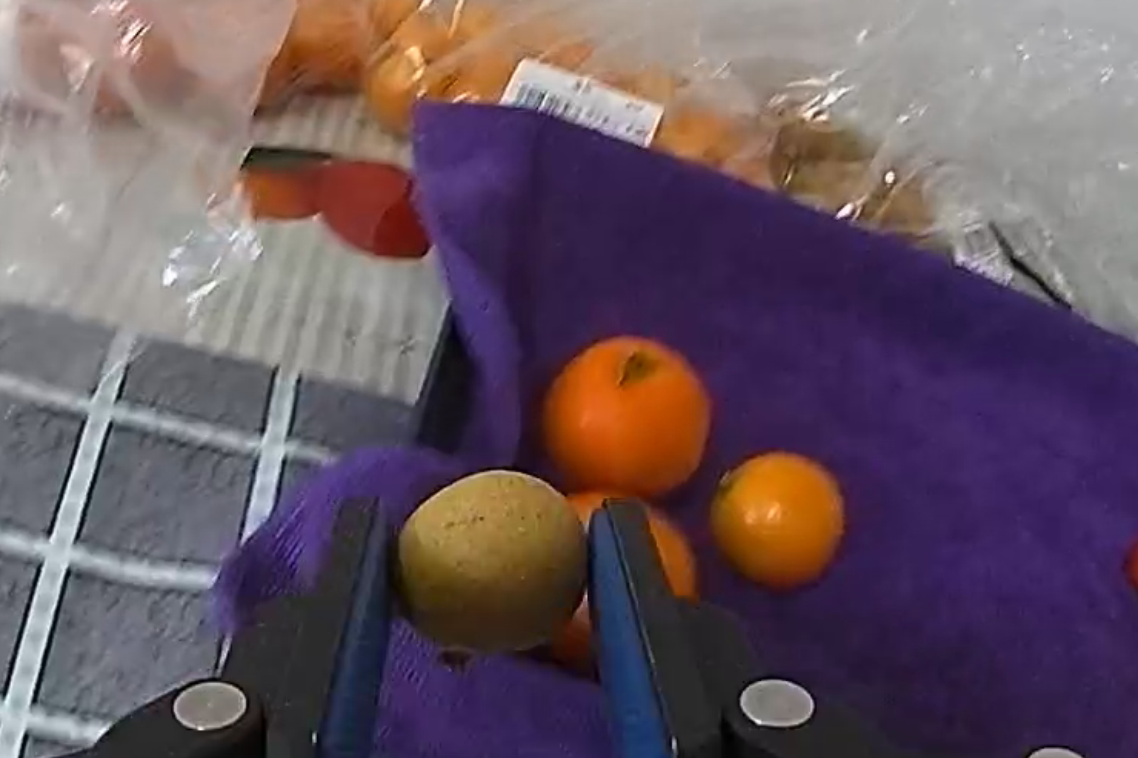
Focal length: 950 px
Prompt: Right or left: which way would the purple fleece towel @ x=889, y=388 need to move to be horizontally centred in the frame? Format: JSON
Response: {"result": "left"}

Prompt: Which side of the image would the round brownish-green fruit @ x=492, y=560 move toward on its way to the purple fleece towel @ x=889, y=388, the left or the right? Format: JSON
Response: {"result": "right"}

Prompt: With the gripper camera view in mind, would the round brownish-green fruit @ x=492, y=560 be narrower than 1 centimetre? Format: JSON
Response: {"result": false}

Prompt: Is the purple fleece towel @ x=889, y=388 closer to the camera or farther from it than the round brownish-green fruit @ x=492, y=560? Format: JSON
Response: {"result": "farther"}

